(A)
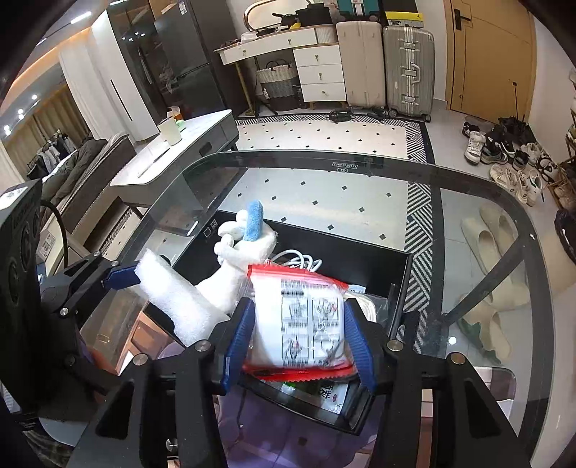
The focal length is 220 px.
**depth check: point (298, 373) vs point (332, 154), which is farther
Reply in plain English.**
Point (332, 154) is farther.

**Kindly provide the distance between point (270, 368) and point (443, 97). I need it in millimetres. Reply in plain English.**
The distance is about 2269 mm.

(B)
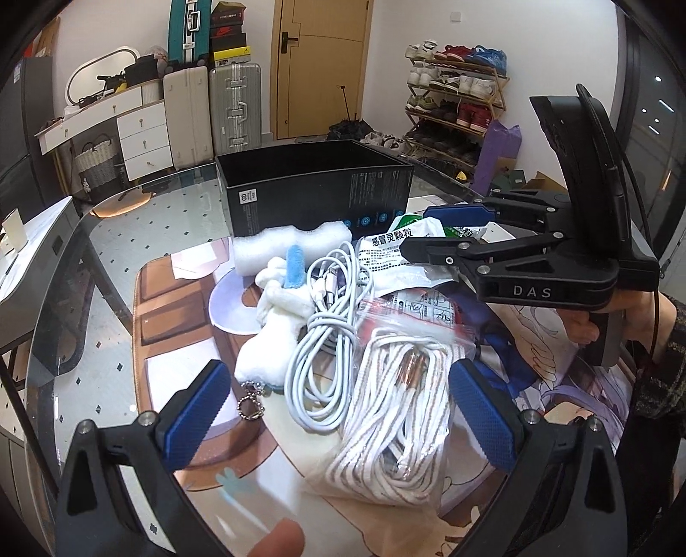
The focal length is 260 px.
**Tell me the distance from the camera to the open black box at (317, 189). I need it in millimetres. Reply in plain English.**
Depth: 198 mm.

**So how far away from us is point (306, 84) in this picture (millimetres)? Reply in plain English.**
Depth: 1802 mm.

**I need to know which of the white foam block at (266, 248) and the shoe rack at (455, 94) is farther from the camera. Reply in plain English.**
The shoe rack, it's more distant.

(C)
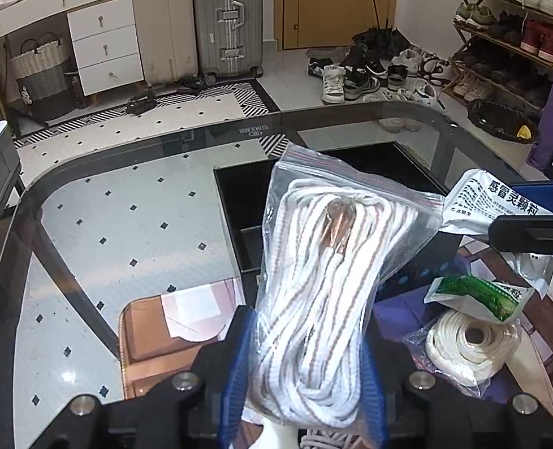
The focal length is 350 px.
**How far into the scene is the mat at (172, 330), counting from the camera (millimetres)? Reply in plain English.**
254 mm or so.

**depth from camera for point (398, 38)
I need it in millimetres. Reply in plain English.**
Its depth is about 1996 mm.

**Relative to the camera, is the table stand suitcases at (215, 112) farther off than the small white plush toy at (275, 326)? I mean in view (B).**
Yes

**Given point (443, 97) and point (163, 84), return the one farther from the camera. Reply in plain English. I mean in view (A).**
Point (163, 84), I'd say.

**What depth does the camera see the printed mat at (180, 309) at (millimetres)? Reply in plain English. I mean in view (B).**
That's 178 mm.

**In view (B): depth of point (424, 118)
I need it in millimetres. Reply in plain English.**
1596 mm.

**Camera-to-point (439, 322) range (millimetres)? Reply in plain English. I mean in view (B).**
Maybe 160 mm.

